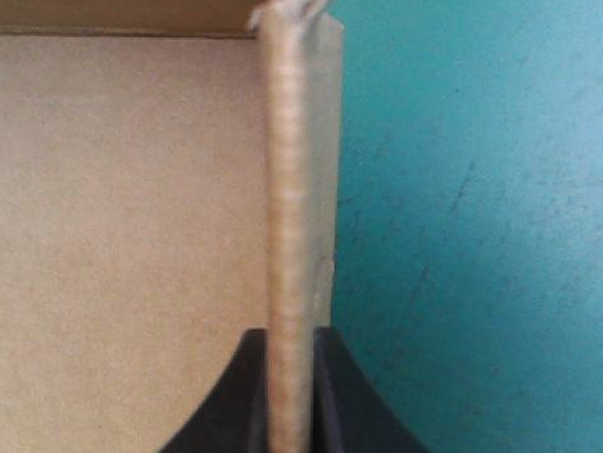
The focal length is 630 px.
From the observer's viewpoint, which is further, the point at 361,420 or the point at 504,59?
the point at 504,59

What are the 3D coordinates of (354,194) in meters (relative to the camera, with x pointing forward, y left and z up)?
(0.336, -0.028, 0.017)

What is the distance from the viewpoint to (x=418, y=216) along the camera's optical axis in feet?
1.048

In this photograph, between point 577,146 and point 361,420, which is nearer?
point 361,420

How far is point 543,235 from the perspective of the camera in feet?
0.963

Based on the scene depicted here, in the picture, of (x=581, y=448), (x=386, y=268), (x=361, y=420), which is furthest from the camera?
(x=386, y=268)

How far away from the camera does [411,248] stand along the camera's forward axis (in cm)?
31.8

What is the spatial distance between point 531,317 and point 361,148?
119 millimetres

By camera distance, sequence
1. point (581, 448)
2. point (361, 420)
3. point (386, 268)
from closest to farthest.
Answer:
point (361, 420)
point (581, 448)
point (386, 268)

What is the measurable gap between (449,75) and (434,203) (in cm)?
6.7

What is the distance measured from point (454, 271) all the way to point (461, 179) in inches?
1.79

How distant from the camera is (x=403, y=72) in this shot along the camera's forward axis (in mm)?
335

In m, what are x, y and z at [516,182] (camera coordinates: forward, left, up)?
(0.302, -0.101, 0.021)

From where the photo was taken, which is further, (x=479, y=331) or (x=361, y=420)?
(x=479, y=331)

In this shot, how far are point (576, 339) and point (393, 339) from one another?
81mm

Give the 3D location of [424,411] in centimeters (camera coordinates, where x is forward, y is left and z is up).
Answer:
(30.3, -5.7, -8.7)

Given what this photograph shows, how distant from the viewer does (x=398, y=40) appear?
0.339 m

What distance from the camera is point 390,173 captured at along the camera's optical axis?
0.329 m

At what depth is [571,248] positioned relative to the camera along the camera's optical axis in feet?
0.944

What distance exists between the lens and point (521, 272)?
0.295 metres

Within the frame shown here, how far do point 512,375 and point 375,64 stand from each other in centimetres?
17.1

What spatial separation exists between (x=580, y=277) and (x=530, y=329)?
3.1 cm

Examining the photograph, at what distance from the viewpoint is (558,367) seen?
28.3 cm
